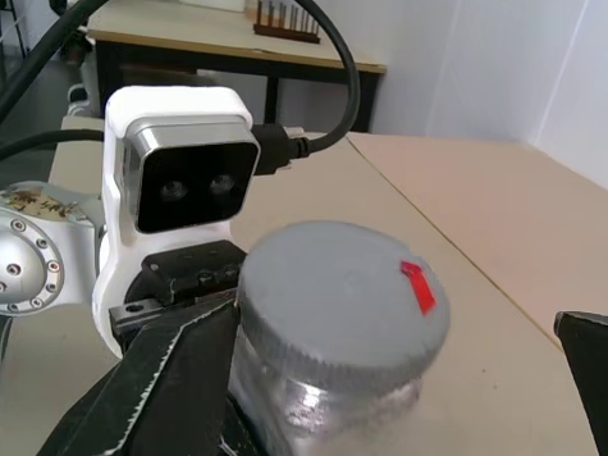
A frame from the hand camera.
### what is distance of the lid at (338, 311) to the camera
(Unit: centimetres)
I'd say 10.3 centimetres.

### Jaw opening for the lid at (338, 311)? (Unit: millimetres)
Close to 46 millimetres.

